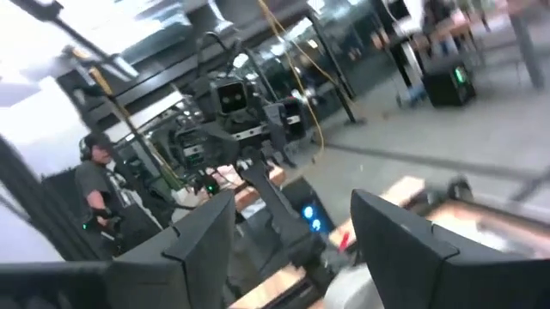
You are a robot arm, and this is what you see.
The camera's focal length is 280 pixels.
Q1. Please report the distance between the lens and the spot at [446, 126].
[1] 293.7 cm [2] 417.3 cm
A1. [1] 293.7 cm

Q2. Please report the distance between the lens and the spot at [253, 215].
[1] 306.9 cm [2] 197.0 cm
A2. [1] 306.9 cm

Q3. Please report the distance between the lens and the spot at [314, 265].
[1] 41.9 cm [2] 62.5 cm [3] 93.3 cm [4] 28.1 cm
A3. [2] 62.5 cm

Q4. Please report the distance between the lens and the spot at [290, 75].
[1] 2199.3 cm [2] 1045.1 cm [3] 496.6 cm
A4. [3] 496.6 cm

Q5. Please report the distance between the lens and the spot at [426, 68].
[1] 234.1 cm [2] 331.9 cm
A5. [2] 331.9 cm

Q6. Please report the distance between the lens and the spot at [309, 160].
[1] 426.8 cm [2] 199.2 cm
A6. [1] 426.8 cm

